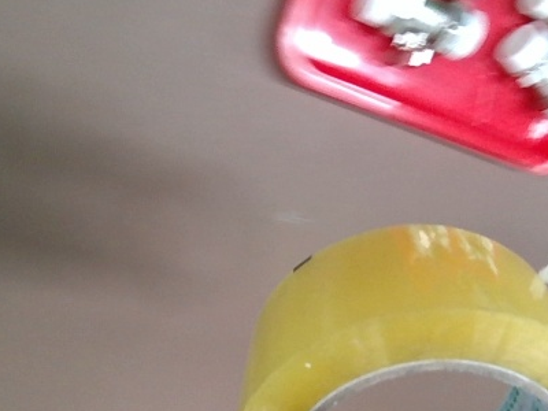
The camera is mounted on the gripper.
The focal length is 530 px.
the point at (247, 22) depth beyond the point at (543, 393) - 32 cm
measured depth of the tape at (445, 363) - 12 cm
